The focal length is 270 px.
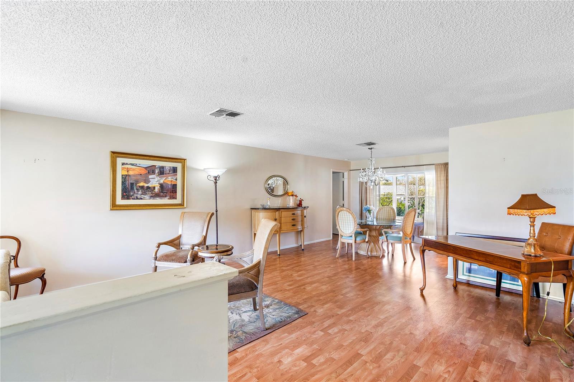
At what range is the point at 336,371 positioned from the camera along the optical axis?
1882 mm

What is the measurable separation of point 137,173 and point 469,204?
488cm

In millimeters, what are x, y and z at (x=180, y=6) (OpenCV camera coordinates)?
(-569, -983, 1418)

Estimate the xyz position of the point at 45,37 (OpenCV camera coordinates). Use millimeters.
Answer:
(-1524, -970, 1680)

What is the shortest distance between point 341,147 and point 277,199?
1823 mm

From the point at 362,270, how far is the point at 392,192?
365cm

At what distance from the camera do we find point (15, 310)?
67 centimetres

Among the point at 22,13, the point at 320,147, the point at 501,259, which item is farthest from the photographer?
the point at 320,147

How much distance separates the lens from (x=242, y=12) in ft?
4.82

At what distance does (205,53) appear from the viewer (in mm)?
1884

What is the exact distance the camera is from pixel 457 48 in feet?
5.94

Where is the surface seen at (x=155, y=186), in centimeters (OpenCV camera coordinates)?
(-206, -7, 416)

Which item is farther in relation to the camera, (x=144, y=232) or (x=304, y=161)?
(x=304, y=161)

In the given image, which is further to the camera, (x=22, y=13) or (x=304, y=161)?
(x=304, y=161)

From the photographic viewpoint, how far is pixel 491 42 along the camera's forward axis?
1.74m

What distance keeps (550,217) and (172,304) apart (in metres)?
4.27

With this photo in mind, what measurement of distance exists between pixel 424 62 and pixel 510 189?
2583 millimetres

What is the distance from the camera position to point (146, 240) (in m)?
4.06

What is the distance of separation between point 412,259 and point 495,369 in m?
3.41

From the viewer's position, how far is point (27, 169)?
3.19 m

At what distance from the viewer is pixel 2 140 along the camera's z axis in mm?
3059

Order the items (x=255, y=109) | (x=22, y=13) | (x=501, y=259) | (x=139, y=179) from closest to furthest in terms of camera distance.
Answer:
(x=22, y=13), (x=501, y=259), (x=255, y=109), (x=139, y=179)
